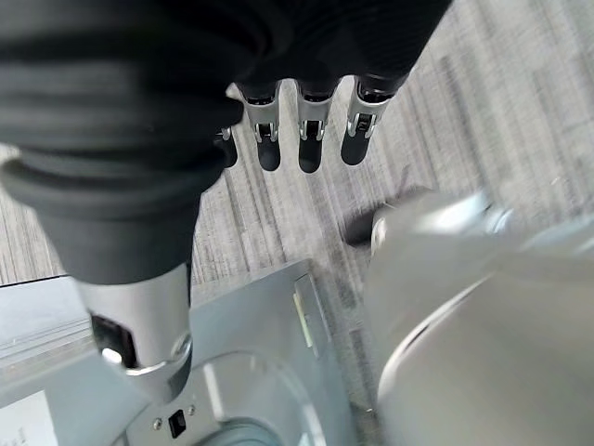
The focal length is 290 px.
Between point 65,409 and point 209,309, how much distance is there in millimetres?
138

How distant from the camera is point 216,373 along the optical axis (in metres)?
0.278

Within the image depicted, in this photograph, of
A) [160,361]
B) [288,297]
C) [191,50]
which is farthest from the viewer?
[288,297]

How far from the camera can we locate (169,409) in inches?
8.98

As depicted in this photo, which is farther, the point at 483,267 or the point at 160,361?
the point at 483,267

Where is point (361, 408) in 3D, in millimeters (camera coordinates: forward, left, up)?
(578, -156, -337)

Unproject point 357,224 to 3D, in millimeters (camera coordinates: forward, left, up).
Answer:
(535, -138, 23)

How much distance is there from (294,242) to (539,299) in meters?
0.517

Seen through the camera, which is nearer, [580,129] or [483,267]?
[483,267]

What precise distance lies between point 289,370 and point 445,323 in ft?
0.901

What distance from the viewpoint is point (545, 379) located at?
0.371 feet

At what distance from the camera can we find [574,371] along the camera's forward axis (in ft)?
0.359

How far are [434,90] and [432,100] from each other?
0.018 metres

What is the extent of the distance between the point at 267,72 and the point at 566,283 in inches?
5.32

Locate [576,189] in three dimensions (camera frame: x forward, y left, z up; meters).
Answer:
(0.470, -0.476, 0.077)

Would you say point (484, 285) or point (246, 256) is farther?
point (246, 256)

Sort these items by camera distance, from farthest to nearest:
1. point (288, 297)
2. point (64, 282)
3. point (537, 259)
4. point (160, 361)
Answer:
point (64, 282), point (288, 297), point (537, 259), point (160, 361)

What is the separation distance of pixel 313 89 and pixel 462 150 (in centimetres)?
50.5

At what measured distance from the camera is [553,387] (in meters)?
0.109

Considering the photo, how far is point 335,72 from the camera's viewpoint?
0.279 ft

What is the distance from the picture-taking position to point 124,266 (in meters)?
0.058

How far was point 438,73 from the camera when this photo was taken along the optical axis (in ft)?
1.744

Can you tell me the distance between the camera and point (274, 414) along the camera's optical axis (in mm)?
339
